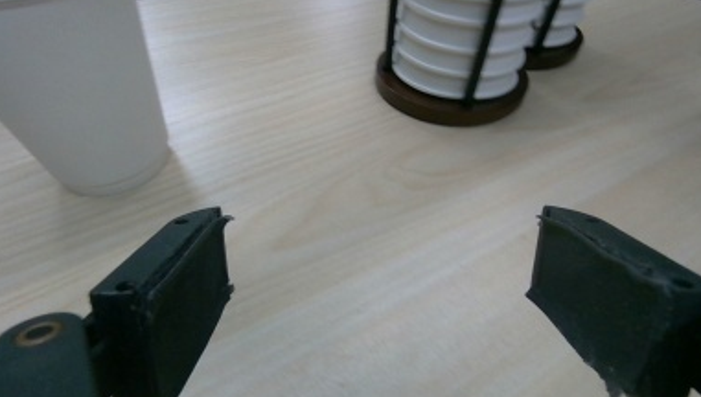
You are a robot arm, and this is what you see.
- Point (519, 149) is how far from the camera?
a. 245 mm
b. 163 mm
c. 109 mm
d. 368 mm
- a
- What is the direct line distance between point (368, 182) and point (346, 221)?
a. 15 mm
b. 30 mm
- b
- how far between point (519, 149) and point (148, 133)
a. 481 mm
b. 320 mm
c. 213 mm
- c
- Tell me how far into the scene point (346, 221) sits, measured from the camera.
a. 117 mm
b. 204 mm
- b
